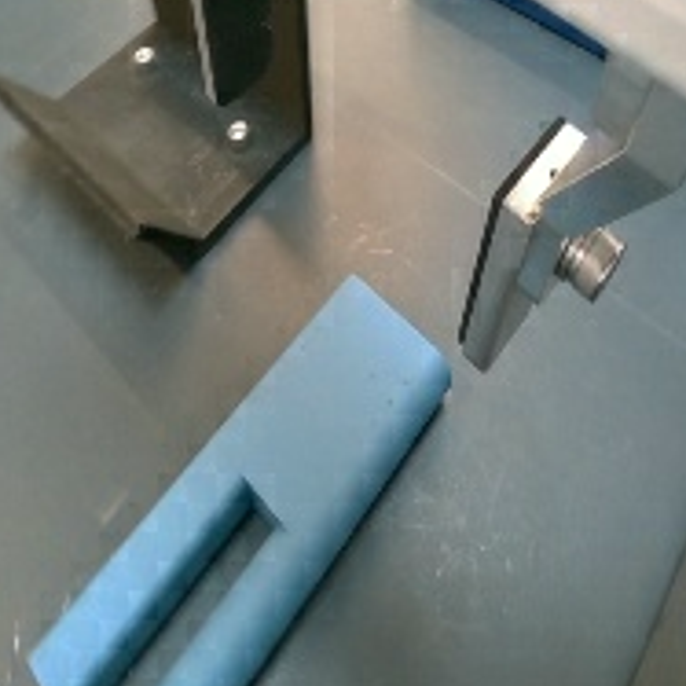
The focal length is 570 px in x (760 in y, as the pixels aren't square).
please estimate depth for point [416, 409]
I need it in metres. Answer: 0.209 m
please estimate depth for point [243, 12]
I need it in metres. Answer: 0.147 m
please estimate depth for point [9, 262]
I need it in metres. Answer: 0.260 m
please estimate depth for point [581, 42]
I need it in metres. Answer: 0.320 m
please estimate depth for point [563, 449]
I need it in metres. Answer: 0.221 m
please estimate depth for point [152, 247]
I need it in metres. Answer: 0.263 m
